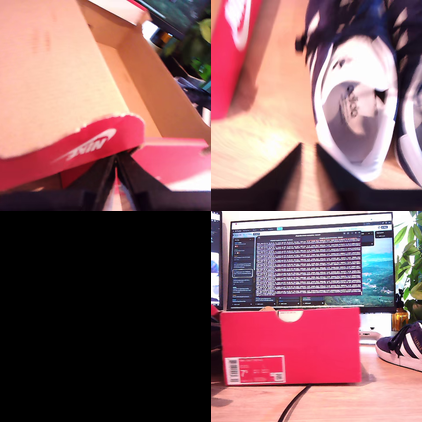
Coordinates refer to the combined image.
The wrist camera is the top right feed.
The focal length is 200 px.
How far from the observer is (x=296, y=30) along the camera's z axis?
0.935 ft

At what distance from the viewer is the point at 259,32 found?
0.959 ft

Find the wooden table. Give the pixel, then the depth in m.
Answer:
[250,150], 0.282 m

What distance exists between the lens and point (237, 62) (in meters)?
0.264

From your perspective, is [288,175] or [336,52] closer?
[288,175]

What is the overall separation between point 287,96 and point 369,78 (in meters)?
0.140

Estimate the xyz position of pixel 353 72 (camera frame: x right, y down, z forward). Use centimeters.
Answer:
(3.2, -2.8, 17.5)

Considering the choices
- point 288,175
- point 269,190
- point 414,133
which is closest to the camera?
point 269,190

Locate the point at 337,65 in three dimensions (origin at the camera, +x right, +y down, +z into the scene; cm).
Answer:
(1.9, -3.6, 18.3)

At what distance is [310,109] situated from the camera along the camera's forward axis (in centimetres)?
27.5

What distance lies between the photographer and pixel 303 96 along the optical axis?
0.277 meters

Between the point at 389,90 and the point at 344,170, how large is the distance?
0.108 meters

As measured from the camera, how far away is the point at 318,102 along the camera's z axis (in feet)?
0.655

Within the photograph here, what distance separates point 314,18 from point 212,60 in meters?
0.123

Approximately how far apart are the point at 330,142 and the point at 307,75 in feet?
0.380

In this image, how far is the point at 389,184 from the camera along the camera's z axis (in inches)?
10.13

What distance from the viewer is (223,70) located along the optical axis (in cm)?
24.0

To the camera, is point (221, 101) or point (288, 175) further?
point (221, 101)
